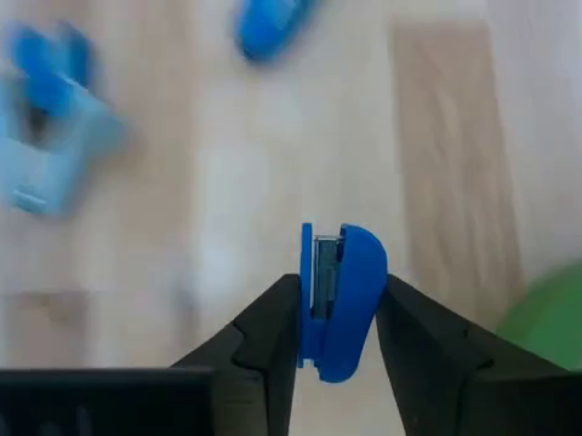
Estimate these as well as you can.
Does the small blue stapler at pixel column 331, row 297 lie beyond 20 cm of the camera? no
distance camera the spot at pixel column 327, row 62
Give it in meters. That's 0.176 m.
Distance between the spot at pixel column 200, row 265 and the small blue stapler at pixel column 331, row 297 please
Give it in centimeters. About 7.6 cm apart.
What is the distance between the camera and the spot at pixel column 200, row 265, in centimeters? Approximately 16.3 cm.
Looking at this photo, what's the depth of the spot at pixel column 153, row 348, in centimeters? Roughly 15.8 cm from the viewpoint.
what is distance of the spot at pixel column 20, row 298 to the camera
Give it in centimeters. It's roughly 16.3 cm from the lens.
